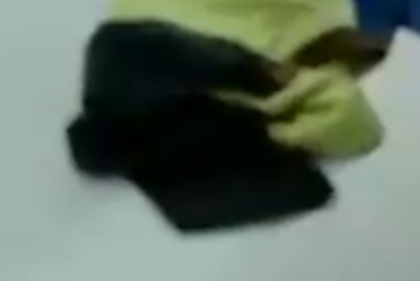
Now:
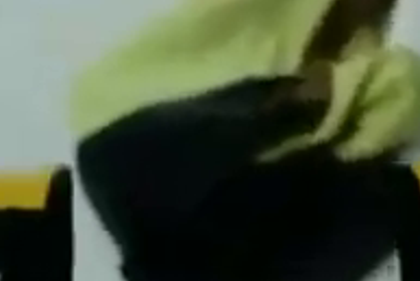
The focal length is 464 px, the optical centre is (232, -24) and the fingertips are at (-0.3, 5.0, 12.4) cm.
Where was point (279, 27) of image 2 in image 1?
[284, 25]
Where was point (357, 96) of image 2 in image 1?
[305, 96]
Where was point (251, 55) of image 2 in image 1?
[255, 32]
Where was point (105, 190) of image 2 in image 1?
[99, 59]
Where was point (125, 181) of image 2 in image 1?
[115, 61]
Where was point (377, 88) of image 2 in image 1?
[322, 98]
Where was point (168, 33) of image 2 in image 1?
out of view
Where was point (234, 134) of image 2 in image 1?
[210, 71]
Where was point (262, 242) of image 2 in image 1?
[181, 159]
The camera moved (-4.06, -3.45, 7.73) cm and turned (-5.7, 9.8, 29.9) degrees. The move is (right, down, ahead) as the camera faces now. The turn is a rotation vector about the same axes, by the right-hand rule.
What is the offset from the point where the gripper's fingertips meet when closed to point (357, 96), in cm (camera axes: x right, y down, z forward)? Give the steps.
In image 1: (305, 96)
Lens distortion: large, but it has little effect on this depth
Without the rotation = (305, 96) rotated by (5.7, -9.8, -29.9) degrees = (264, 18)
Parallax in x = 264 - 357 = -93 px
Pixels from centre = 264 - 232 = 32 px
Depth = (focal length * move right - pixels from centre * move ahead) / parallax = (464 * (-4.06) - 32 * 7.73) / (-93) = (-1883.84 - 247.36) / (-93) = -2131.2 / (-93) = 22.9 cm
Right of the camera ~ 6.5 cm
Down from the camera ~ 6.3 cm
Offset = (right, down, depth) - fingertips = (6.5, 6.3, 22.9) - (-0.3, 5.0, 12.4) = (6.8, 1.3, 10.5) cm
Is that point where the fingertips would close? no
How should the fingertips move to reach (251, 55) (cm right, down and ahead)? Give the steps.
In image 1: (255, 32)
Lens distortion: small
Without the rotation = (255, 32) rotated by (5.7, -9.8, -29.9) degrees = (192, -11)
Parallax in y = -11 - 55 = -66 px
Pixels from centre = -11 - (-24) = 13 px
Depth = (focal length * move down - pixels from centre * move ahead) / parallax = (464 * (-3.45) - 13 * 7.73) / (-66) = (-1600.8 - 100.49) / (-66) = -1701.29 / (-66) = 25.8 cm
Right of the camera = (x - centre x) * depth / focal length = (251 - 232) * 25.8 / 464 = 1.1 cm
Down from the camera = (y - centre y) * depth / focal length = (55 - (-24)) * 25.8 / 464 = 4.4 cm
Offset = (right, down, depth) - fingertips = (1.1, 4.4, 25.8) - (-0.3, 5.0, 12.4) = (1.4, -0.6, 13.4) cm
Is that point where the fingertips would close? no
